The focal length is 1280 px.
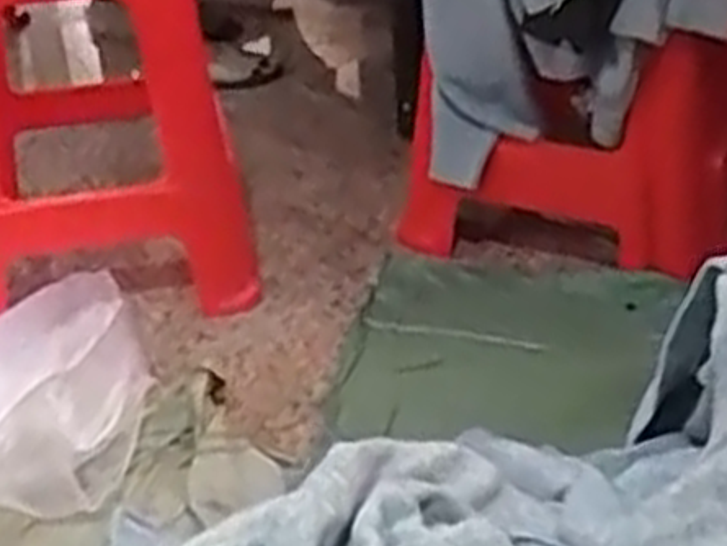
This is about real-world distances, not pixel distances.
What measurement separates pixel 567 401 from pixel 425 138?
0.353 metres

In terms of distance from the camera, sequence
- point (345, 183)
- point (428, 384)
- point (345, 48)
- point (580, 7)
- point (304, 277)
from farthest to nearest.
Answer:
point (345, 48), point (345, 183), point (304, 277), point (428, 384), point (580, 7)

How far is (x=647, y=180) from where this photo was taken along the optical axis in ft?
4.607

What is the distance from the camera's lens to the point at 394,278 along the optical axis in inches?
59.22

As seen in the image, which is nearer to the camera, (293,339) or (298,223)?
(293,339)

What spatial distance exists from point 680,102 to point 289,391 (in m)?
0.511

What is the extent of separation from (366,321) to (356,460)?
680 mm

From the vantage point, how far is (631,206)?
1426mm

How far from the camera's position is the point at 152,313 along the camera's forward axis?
1.478 meters

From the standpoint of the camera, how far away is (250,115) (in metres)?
1.861

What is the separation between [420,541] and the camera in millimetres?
686

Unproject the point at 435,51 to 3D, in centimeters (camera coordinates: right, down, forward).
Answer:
(8.0, -24.6, 142.0)

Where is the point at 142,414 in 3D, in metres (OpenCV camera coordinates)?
(-0.215, 0.138, 1.276)

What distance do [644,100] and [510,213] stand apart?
0.800 ft

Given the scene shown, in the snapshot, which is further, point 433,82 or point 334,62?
point 334,62

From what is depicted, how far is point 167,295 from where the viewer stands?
1.508 metres

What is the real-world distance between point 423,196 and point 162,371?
1.235 feet

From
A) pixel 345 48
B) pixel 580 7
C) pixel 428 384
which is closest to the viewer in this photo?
pixel 580 7

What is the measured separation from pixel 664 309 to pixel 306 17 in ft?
3.761

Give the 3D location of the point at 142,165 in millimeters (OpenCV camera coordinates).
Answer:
(-307, -149, 1802)

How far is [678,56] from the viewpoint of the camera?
50.95 inches

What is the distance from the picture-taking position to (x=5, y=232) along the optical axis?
143.8 cm

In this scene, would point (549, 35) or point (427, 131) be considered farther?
point (427, 131)
